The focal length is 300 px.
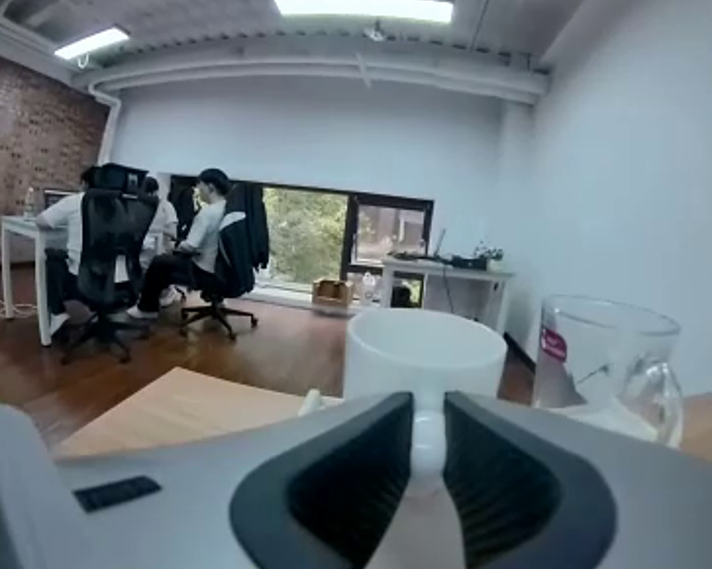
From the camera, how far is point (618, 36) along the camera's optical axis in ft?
2.932

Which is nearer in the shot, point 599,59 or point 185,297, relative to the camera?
point 599,59

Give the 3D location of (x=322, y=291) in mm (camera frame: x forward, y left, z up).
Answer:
(3348, 370, -78)

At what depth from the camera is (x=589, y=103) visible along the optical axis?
4.305 ft

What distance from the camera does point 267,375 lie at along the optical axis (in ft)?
6.414

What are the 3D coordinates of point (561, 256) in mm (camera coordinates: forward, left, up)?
(1707, -1395, 169)

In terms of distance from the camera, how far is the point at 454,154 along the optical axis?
2990 millimetres

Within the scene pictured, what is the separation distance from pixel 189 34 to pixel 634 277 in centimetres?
487.3

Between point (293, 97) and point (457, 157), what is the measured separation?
214.4 centimetres

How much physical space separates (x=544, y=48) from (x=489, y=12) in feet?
1.988

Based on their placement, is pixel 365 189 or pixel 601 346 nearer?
pixel 601 346

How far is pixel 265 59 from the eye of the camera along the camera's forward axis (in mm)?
2737

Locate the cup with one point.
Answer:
[420, 356]

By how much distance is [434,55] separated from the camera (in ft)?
7.395

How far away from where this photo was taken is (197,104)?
11.648 feet

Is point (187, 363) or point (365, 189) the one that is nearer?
point (187, 363)

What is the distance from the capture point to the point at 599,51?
3.679ft

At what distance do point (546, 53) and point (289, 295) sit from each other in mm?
3606
